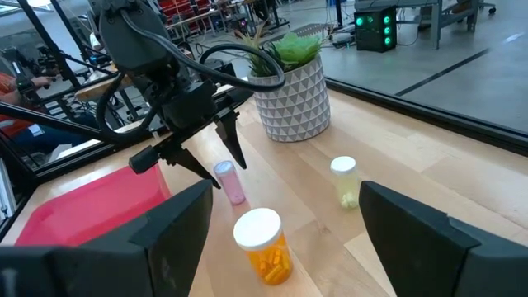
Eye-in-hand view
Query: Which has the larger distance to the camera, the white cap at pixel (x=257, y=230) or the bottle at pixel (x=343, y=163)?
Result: bottle
